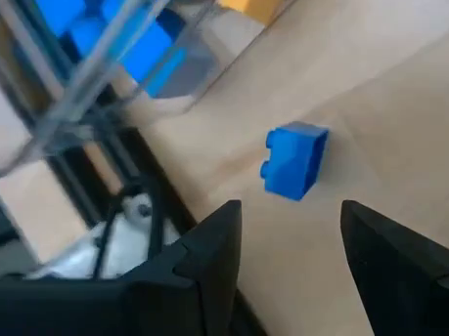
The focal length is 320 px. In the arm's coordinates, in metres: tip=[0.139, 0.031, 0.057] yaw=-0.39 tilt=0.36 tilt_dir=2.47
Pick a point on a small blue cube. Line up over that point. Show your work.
Small blue cube: pixel (295, 160)
Going straight down, the gripper lands at: (318, 175)
Offset right in the picture ≈ -0.009 m
Offset up in the picture ≈ 0.009 m
Picture right, in the arm's axes = (cos(yaw), sin(yaw)) = (cos(-0.39), sin(-0.39)) = (0.925, -0.380)
Picture up, in the arm's axes = (-sin(yaw), cos(yaw)) = (0.380, 0.925)
Move = offset right * picture right + offset up * picture up = -0.009 * (0.925, -0.380) + 0.009 * (0.380, 0.925) = (-0.005, 0.012) m
Target = tip + move = (0.139, 0.031) + (-0.005, 0.012) = (0.134, 0.043) m
Length of the move = sqrt((-0.005)^2 + 0.012^2) = 0.013 m
Lined up before the move (within 0.02 m)? 0.013 < 0.02, so yes
